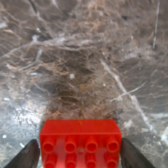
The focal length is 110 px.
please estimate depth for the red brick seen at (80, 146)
About 8.4 cm.

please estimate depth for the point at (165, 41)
About 9.0 cm.

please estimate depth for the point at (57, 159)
About 8.4 cm.

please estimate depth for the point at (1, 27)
About 7.9 cm.

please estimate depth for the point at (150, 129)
About 10.8 cm.

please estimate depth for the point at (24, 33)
About 8.1 cm.

